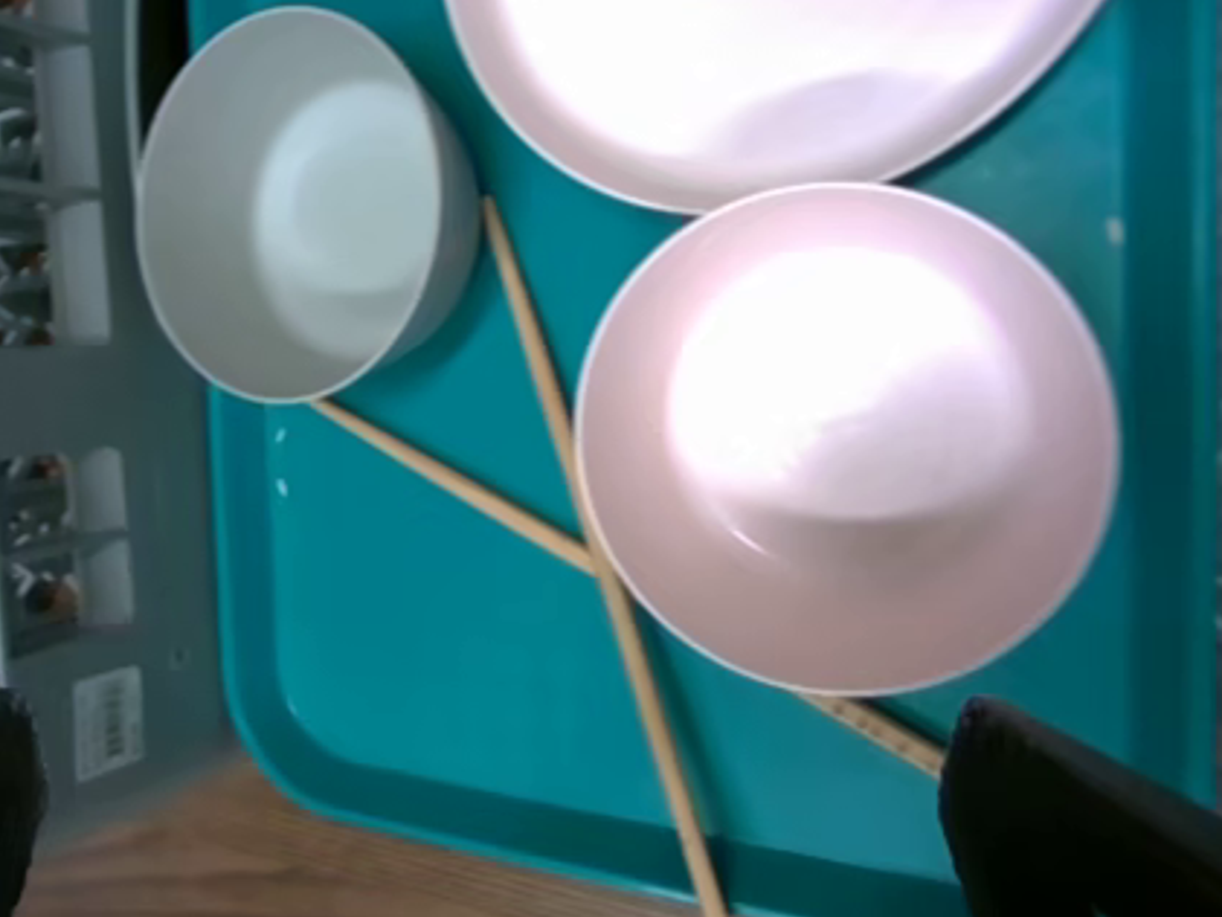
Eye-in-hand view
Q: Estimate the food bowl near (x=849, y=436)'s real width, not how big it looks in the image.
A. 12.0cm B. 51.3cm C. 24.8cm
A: A. 12.0cm
